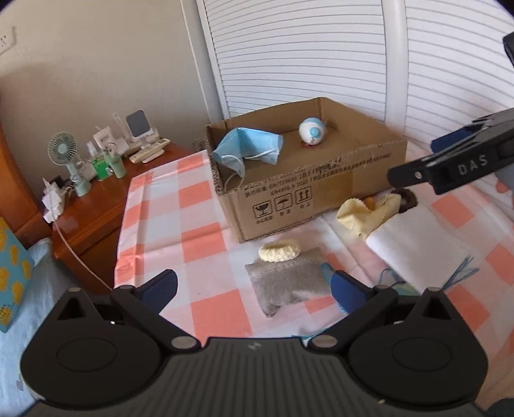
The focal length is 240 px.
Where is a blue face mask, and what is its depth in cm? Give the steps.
Pixel: (241, 144)
Edges: (217, 146), (277, 160)
Apparent size = sqrt((277 - 217)^2 + (160 - 146)^2) = 62 px
Real size: about 9.3 cm
Distance from the camera = focal length * real size / apparent size = 240 * 9.3 / 62 = 36.0 cm
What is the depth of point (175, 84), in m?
0.86
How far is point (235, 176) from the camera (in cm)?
36.6
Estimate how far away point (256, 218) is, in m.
0.27
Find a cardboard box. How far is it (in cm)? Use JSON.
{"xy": [309, 181], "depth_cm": 25.6}
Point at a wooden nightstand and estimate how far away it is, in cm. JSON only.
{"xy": [90, 222], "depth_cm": 49.6}
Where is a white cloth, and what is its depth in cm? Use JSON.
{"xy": [411, 242], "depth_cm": 21.3}
